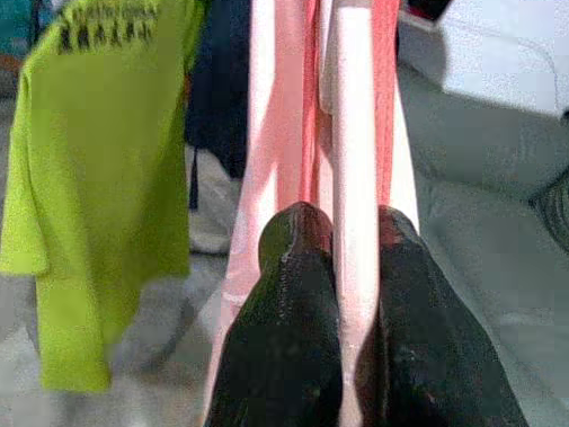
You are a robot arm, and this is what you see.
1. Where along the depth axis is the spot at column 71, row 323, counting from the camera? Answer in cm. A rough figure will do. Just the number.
55
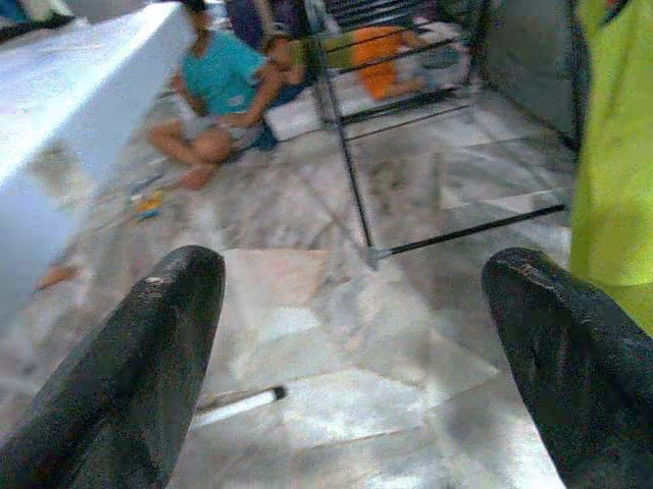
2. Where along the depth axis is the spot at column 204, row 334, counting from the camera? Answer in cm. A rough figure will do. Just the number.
9
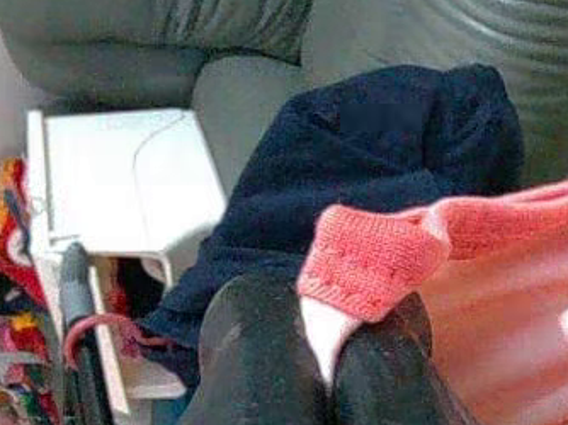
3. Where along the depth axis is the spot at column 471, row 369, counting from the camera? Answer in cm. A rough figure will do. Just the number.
11
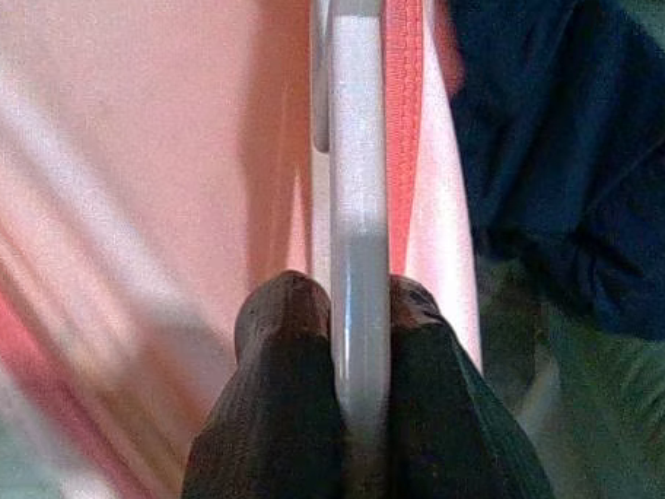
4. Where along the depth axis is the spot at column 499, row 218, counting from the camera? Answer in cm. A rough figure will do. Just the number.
46
